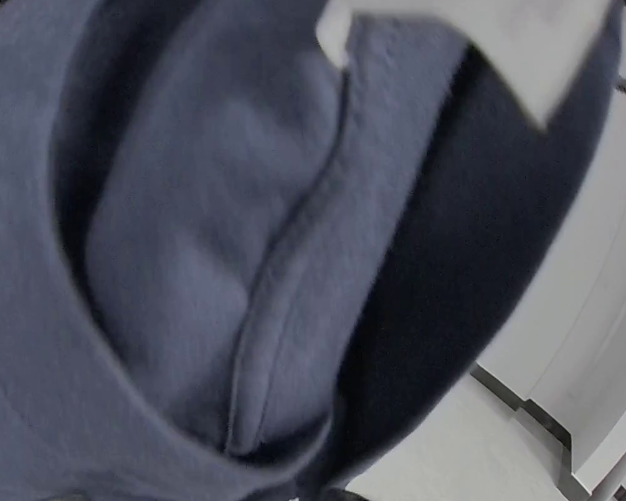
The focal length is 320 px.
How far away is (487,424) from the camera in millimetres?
1447

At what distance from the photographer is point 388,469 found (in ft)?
2.41

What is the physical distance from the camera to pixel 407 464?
2.611 ft

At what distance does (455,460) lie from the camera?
94.7 cm

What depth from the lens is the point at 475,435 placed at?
1228 mm

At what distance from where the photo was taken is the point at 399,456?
81.5cm

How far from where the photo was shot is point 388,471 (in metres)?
0.72

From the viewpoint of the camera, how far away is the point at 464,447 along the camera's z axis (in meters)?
1.07
